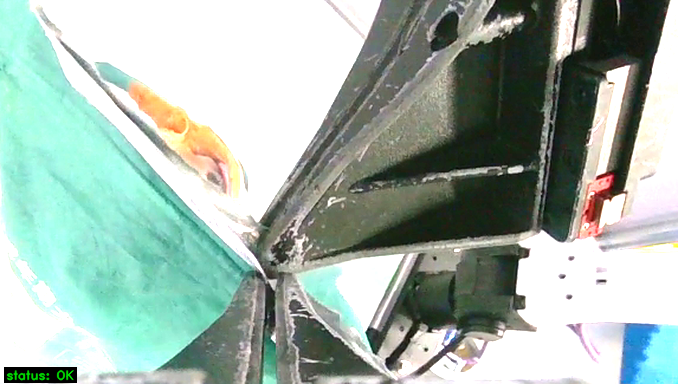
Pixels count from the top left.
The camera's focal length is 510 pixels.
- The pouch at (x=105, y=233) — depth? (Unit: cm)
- ~14.3 cm
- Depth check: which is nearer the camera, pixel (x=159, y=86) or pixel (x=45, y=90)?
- pixel (x=45, y=90)
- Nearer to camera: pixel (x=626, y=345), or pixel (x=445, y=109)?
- pixel (x=445, y=109)
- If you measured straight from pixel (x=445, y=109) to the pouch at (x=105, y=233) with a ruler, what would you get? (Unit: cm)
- ~10.2 cm
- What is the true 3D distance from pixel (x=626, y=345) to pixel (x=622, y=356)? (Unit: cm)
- ~1.7 cm
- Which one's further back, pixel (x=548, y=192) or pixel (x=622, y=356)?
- pixel (x=622, y=356)
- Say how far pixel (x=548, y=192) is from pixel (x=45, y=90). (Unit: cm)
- ~13.5 cm
